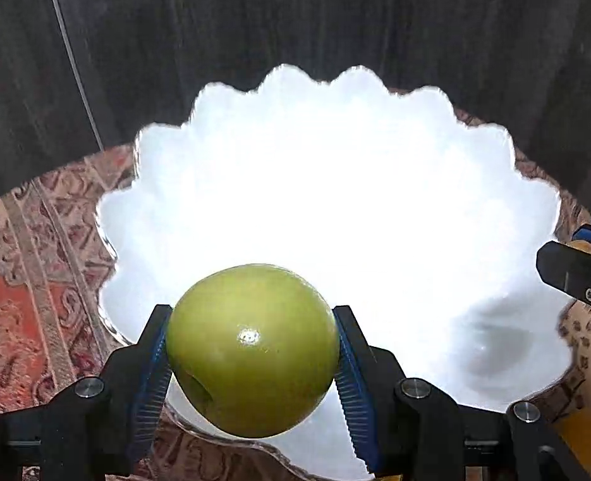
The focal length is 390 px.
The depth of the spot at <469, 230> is 26.3 cm.
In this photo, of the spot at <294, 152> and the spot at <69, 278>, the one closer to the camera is the spot at <69, 278>.
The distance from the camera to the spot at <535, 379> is 15.8 cm.
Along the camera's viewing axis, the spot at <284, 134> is 29.0 cm out.
